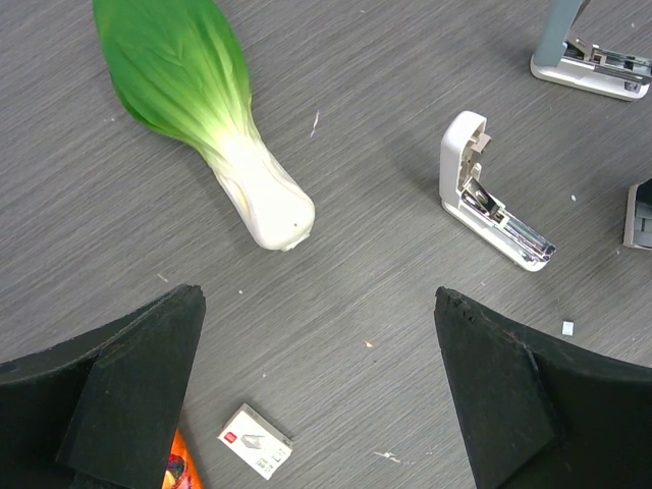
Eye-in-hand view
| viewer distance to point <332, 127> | 35.1 centimeters |
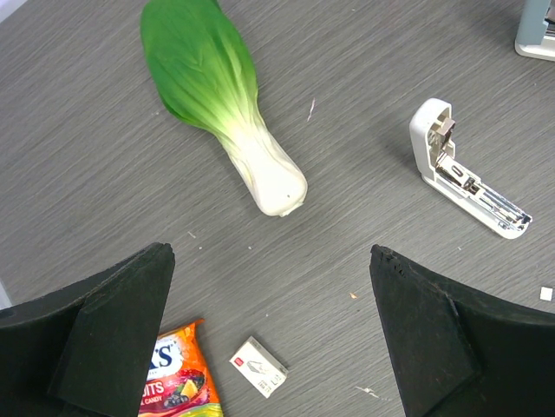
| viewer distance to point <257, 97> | 36.8 centimeters |
